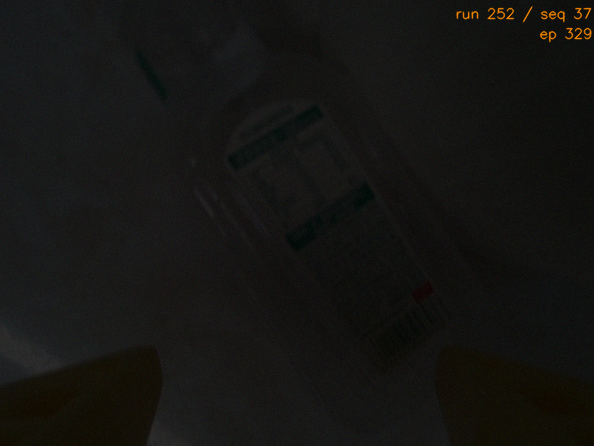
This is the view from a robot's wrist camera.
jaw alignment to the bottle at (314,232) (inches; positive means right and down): [0.2, -1.2]
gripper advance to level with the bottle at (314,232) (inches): 0.6
